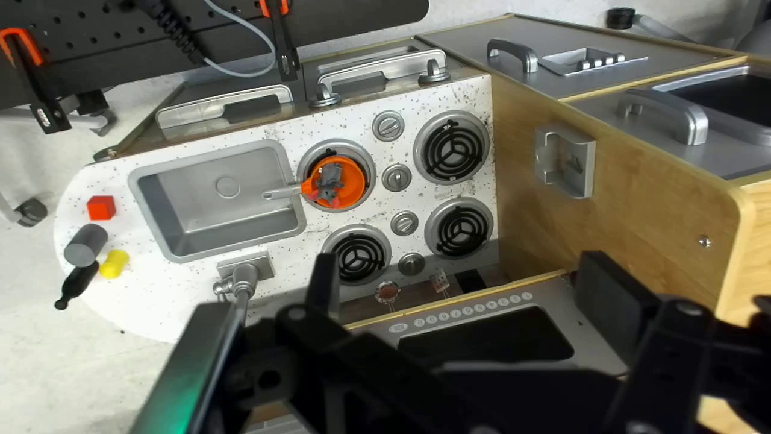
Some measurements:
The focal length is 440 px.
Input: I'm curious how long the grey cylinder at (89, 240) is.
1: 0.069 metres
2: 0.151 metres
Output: 1
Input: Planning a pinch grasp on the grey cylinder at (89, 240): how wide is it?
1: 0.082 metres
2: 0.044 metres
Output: 2
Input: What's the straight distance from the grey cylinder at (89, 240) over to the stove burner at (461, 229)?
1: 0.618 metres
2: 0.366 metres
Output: 1
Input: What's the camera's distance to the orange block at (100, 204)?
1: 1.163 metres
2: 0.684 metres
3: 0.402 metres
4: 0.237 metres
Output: 2
